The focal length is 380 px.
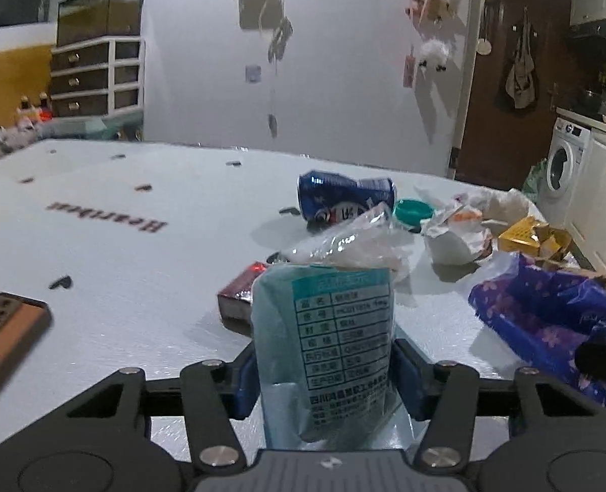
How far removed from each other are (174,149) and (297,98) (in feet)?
1.861

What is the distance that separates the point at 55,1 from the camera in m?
1.177

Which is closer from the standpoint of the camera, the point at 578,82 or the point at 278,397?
the point at 278,397

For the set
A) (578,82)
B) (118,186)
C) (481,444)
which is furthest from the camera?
(578,82)

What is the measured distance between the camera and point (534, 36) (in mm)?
2330

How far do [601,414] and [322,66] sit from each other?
1.189m

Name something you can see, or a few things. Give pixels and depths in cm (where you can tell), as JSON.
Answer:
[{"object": "crushed blue can", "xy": [346, 196], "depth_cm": 39.5}, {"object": "white table", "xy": [105, 244], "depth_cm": 37.2}, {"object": "teal lid", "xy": [412, 211]}, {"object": "pale teal plastic wrapper", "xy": [326, 345], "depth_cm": 11.7}]

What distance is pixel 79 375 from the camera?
0.698 feet

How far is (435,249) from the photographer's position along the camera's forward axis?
34.2 centimetres

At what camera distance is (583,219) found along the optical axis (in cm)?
189.9

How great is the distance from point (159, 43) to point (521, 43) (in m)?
2.762

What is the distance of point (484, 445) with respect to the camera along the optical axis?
0.587ft

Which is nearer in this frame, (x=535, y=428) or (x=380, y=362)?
(x=535, y=428)

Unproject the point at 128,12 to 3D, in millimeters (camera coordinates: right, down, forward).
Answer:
(-653, -852, 1077)

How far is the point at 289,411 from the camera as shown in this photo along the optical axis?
0.116m

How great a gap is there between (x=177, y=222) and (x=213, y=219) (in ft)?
0.142

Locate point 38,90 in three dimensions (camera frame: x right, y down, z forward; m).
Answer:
(-1.168, -0.683, 1.245)

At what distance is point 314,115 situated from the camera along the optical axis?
1.165 metres
